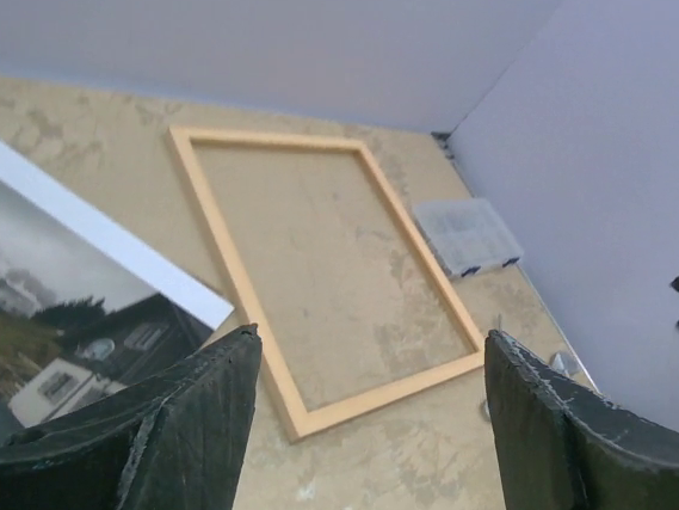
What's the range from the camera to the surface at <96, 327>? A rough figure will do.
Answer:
About 20in.
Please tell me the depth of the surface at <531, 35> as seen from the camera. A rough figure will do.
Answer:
About 37in.
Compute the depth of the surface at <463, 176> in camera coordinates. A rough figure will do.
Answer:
About 43in.
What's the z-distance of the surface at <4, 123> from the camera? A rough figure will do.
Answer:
About 24in.
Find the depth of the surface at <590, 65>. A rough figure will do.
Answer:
About 34in.
